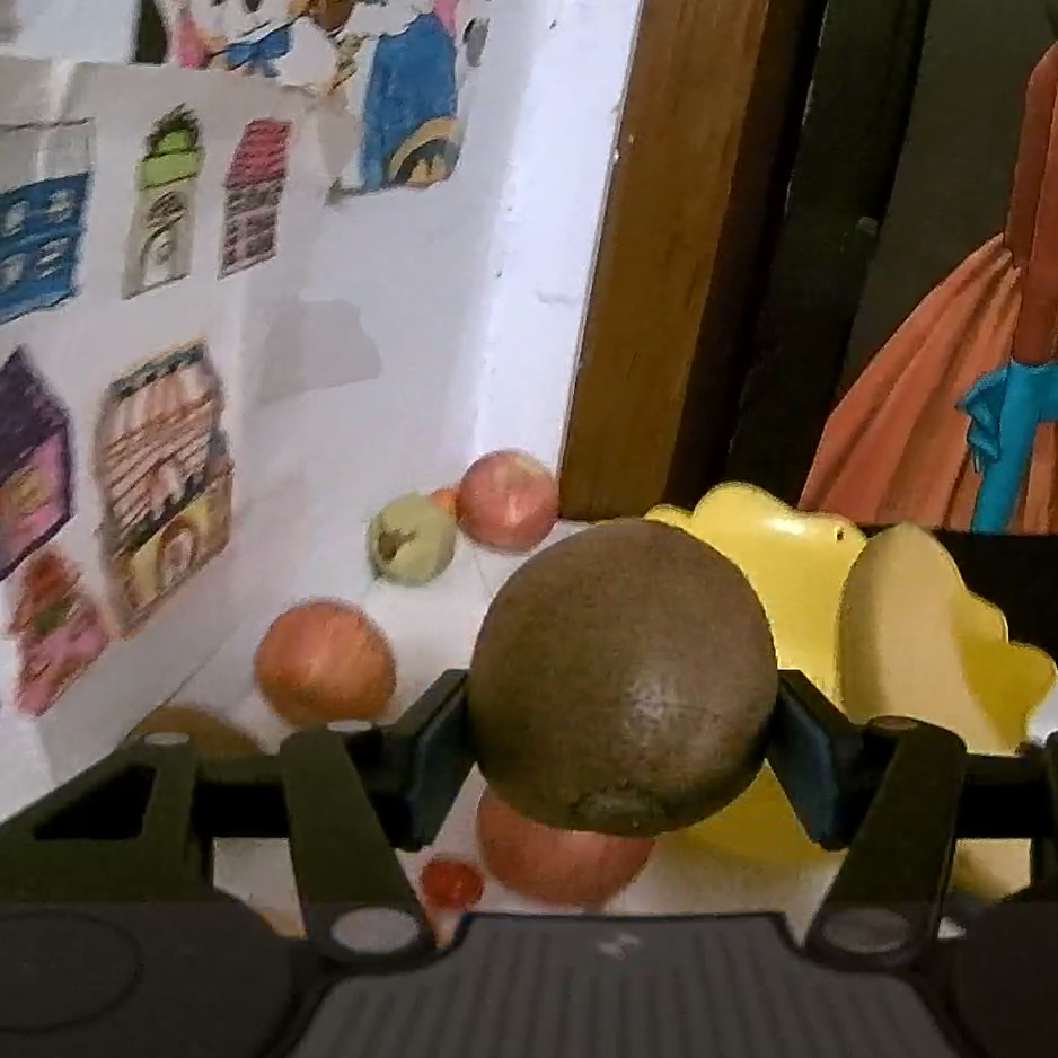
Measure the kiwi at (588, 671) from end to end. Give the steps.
Physical size: about 5.2 cm
Endpoints: (475, 647), (772, 710)
Apparent size = sqrt((772 - 475)^2 + (710 - 647)^2) = 304 px
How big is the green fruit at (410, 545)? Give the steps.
Physical size: about 5.4 cm
Endpoints: (406, 583), (417, 493)
Apparent size = sqrt((417 - 406)^2 + (583 - 493)^2) = 91 px
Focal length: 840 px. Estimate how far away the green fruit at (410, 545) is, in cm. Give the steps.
Depth = focal length * physical size / apparent size = 840 * 5.4 / 91 = 49.8 cm
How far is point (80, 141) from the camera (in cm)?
20.4
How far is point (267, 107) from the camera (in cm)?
28.0
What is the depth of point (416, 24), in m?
0.36
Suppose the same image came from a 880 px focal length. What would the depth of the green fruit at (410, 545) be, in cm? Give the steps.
Depth = focal length * physical size / apparent size = 880 * 5.4 / 91 = 52.2 cm
